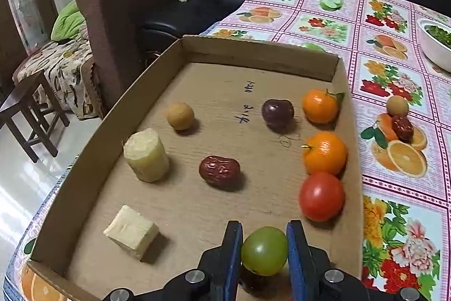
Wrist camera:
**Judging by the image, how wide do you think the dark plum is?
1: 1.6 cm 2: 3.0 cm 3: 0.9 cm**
2

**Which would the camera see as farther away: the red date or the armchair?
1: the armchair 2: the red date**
1

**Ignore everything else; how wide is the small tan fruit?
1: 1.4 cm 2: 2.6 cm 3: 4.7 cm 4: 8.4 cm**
2

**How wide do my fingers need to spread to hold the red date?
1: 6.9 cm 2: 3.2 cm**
2

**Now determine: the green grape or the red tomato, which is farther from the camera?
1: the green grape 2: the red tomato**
2

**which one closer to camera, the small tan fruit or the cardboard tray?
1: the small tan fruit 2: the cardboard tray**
1

